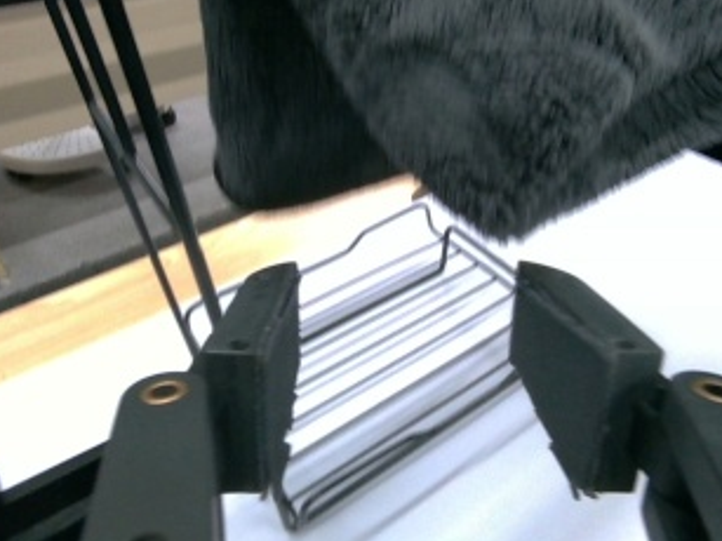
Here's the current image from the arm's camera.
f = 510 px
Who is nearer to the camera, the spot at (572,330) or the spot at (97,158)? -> The spot at (572,330)
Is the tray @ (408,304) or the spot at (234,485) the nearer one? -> The spot at (234,485)
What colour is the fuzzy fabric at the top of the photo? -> Dark grey
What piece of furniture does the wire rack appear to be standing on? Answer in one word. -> Table
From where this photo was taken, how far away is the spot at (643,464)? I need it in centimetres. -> 6.9 centimeters
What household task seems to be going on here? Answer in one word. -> Hanging
